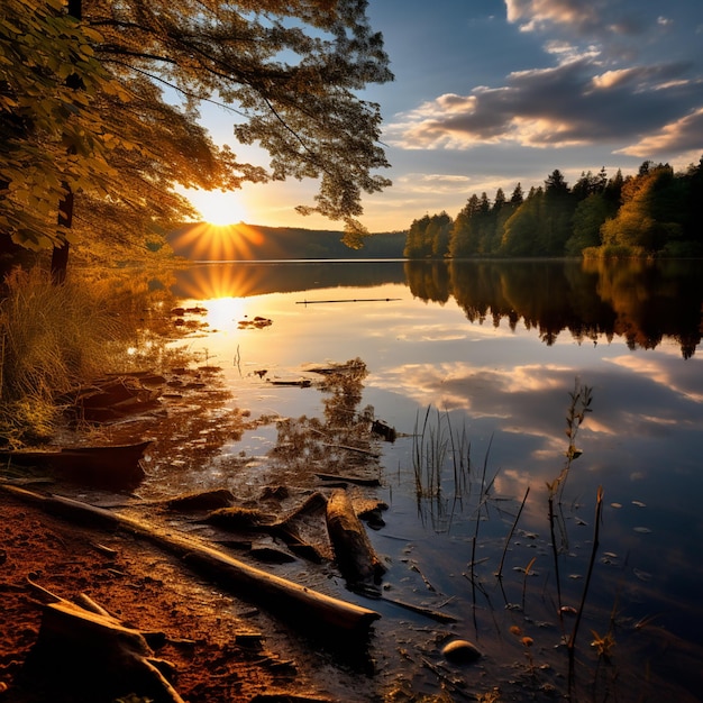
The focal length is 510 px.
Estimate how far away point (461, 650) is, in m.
3.71
